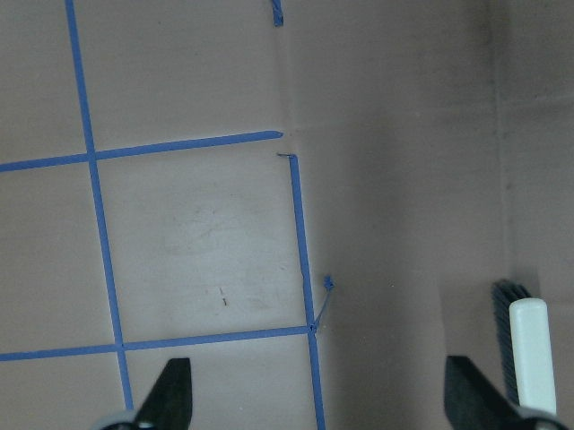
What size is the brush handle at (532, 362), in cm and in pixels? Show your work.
Real size ≈ 12.3 cm
Opposite edges: (526, 298), (537, 409)
Size in the image = √((537 - 526)² + (409 - 298)²) = 112 px
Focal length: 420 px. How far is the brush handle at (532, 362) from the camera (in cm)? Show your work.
Distance = focal length × real size / size in the image = 420 × 12.3 / 112 = 46.1 cm
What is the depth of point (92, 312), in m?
0.52
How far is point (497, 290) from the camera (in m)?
0.49
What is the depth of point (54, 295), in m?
0.52
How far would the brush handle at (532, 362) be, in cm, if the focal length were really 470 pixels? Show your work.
Distance = focal length × real size / size in the image = 470 × 12.3 / 112 = 51.6 cm
